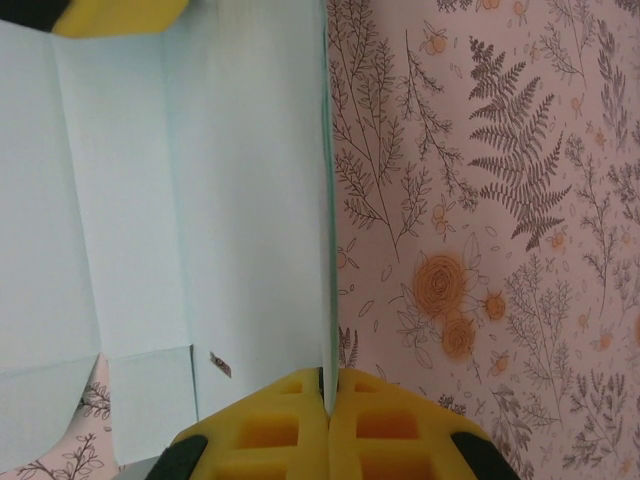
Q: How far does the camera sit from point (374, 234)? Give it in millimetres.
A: 233mm
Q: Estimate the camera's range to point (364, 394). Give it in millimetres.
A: 75mm
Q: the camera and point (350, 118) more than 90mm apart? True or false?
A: True
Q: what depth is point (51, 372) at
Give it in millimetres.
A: 163mm
